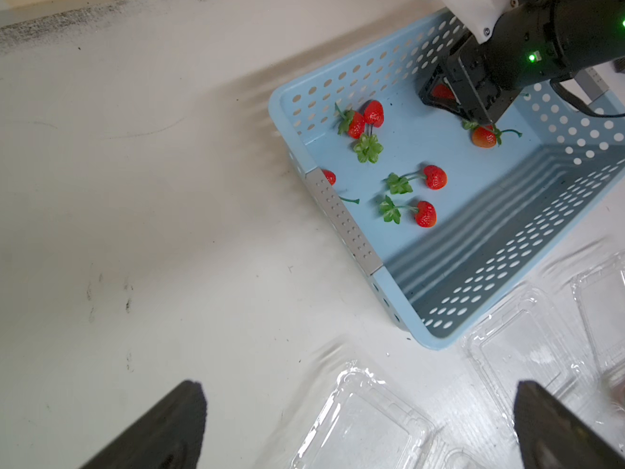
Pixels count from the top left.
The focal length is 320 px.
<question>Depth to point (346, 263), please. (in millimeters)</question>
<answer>approximately 295 mm</answer>
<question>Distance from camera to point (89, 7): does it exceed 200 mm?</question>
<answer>yes</answer>
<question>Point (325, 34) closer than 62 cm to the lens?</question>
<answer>yes</answer>
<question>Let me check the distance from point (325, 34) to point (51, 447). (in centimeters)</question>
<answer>approximately 41.3 cm</answer>
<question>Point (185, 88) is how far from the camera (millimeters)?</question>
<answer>approximately 329 mm</answer>
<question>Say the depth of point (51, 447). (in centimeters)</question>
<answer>approximately 25.8 cm</answer>
